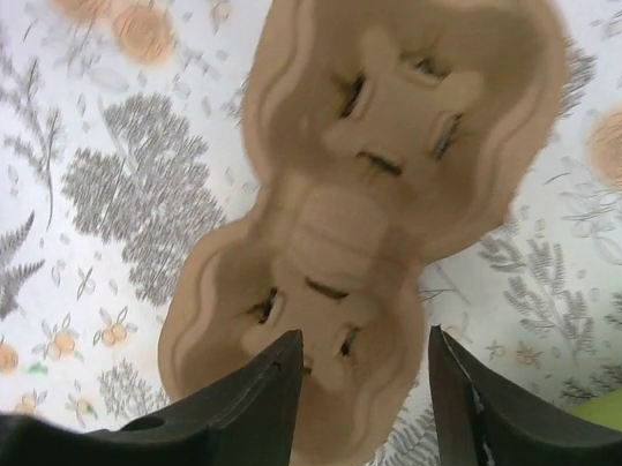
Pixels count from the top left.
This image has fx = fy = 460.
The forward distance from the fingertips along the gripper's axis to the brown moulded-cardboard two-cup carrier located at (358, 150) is 95 millimetres.
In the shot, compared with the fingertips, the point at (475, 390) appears lower.
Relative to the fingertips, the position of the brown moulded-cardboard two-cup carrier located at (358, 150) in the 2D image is higher.
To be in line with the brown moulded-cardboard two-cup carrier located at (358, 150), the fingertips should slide 4 millimetres left.
